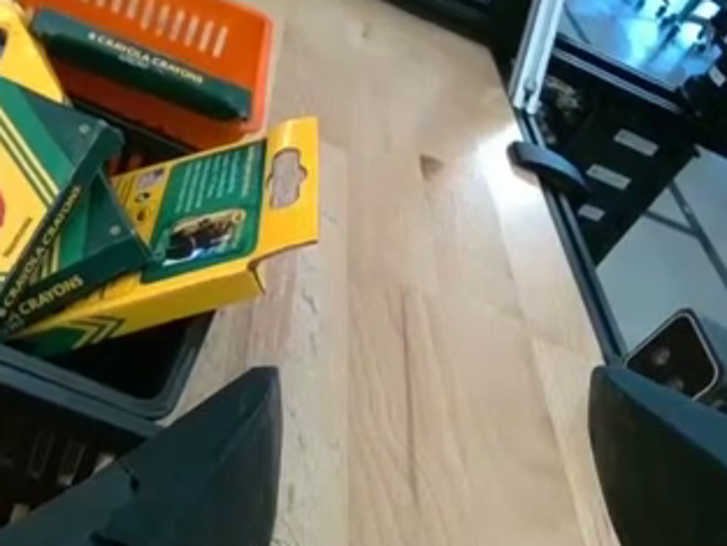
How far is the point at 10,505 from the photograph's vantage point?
17.2cm

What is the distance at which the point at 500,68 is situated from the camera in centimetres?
63.8

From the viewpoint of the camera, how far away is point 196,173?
23.2 centimetres

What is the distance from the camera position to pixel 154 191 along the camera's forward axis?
231mm

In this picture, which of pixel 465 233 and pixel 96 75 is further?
pixel 465 233

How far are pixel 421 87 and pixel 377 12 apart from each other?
0.118 meters

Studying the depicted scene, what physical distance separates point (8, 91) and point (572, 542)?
0.766 ft

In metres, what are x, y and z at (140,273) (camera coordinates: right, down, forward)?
(-0.059, 0.000, 0.200)

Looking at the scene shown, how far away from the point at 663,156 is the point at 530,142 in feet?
0.902

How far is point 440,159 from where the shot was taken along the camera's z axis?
457 mm

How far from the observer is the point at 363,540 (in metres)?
0.233

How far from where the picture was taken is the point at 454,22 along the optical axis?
661 millimetres

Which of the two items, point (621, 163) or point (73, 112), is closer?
point (73, 112)

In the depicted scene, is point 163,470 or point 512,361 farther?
point 512,361

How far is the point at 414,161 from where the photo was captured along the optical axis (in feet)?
1.438

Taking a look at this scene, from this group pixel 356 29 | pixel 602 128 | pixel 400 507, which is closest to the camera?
pixel 400 507

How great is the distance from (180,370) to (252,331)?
0.343ft

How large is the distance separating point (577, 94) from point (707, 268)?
2238 mm

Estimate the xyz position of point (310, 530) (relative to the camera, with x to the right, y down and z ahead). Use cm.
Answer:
(-1.6, 7.7, 22.7)

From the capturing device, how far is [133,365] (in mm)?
211

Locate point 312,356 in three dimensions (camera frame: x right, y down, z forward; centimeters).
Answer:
(-1.9, 3.1, 28.2)

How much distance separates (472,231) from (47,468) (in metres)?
0.284

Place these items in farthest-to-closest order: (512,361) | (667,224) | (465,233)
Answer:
(667,224) → (465,233) → (512,361)
